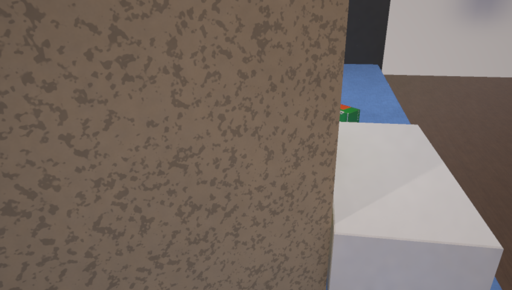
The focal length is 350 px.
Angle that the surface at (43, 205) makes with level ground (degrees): 90
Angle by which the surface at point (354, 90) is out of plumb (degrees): 90
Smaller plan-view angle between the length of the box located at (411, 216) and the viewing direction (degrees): 10
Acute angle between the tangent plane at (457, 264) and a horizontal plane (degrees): 90
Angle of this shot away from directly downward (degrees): 66
